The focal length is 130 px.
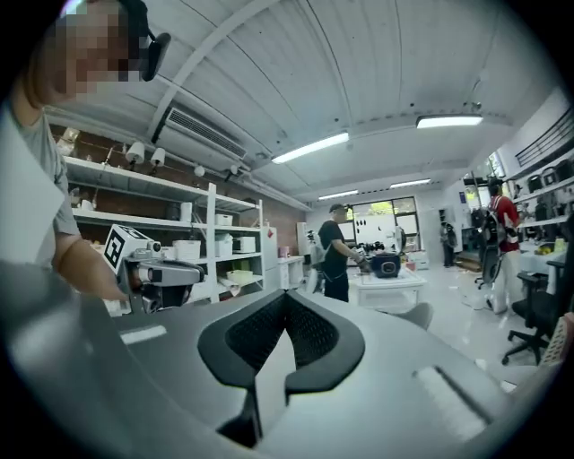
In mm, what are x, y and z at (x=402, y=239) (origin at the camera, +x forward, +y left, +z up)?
(1028, -1046, -157)

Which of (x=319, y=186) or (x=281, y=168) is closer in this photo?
(x=281, y=168)

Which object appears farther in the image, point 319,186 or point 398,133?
point 319,186

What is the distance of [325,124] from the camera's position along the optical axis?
1.786 m

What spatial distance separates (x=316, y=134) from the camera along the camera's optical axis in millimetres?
2023

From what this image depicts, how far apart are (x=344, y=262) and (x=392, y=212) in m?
4.095

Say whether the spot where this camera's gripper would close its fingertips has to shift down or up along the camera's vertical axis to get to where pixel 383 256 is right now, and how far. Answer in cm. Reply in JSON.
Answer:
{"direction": "down", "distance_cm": 26.9}

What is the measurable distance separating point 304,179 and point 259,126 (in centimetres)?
217.7

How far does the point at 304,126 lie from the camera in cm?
184.7

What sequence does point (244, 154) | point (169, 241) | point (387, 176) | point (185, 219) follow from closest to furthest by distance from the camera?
point (185, 219)
point (169, 241)
point (244, 154)
point (387, 176)

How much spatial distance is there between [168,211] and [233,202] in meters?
0.930

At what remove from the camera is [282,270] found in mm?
2997

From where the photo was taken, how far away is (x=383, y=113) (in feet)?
4.661

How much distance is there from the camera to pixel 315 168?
3.175m

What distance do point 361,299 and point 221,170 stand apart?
289.5 centimetres

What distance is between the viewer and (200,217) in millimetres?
2091

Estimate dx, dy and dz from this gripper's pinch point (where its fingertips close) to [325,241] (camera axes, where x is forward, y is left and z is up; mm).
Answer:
(1343, -410, -154)

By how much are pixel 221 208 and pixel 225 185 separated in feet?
1.934

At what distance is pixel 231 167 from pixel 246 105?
98.1 centimetres

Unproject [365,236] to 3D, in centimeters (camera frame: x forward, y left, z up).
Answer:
(452.8, -279.9, -49.1)

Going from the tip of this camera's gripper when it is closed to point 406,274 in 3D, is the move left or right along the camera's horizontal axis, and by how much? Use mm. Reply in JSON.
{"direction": "right", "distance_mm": 1152}

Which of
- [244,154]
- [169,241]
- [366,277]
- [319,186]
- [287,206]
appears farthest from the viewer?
[287,206]

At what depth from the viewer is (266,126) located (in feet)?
5.915

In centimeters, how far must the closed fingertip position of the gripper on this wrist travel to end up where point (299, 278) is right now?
390.8

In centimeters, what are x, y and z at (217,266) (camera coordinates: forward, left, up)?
(216.7, 124.4, -77.4)

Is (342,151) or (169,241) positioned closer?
(169,241)

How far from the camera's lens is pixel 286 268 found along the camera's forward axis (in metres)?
3.170
